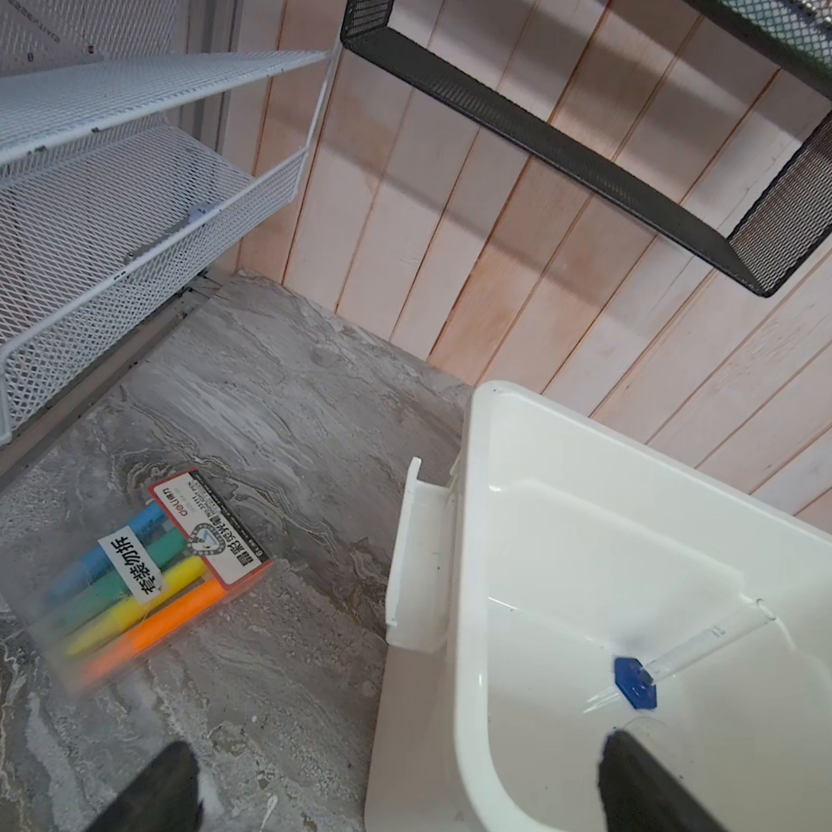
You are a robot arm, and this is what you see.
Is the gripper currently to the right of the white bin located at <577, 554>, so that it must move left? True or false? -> False.
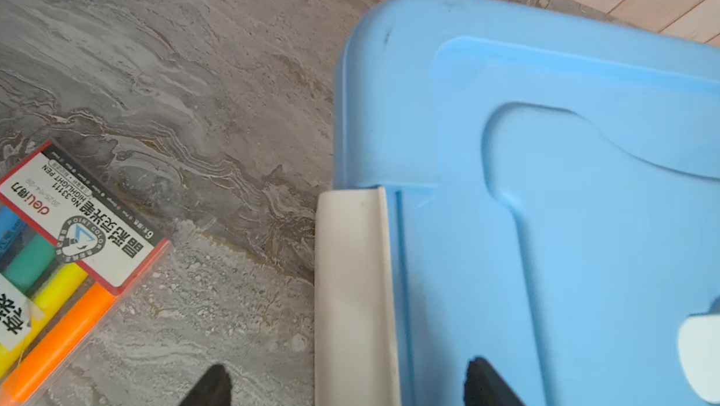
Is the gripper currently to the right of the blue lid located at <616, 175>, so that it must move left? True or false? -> False.
